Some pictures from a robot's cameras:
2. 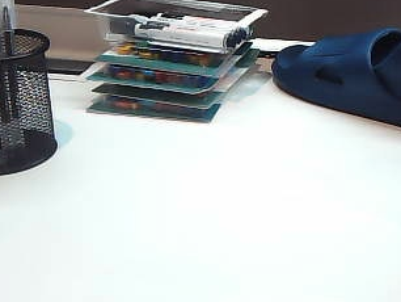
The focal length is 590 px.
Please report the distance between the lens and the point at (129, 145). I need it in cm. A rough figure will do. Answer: 56 cm
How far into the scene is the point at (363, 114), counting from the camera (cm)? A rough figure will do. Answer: 59 cm
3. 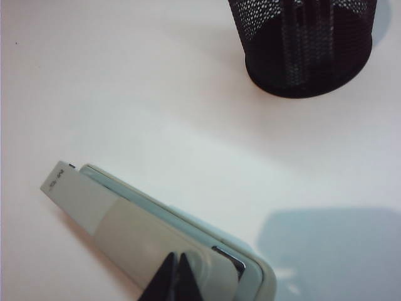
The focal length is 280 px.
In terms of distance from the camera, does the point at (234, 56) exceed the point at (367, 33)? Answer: yep
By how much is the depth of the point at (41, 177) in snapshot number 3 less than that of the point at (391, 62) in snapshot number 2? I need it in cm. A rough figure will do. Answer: 33 cm
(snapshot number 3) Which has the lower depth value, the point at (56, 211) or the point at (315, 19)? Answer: the point at (315, 19)
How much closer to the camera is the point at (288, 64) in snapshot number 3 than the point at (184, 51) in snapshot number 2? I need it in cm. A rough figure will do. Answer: 46 cm
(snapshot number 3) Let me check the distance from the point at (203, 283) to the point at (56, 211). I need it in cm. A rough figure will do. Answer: 16 cm
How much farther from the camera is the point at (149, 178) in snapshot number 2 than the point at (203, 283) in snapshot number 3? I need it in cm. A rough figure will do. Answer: 41 cm
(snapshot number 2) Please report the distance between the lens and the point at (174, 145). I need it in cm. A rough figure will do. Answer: 56 cm
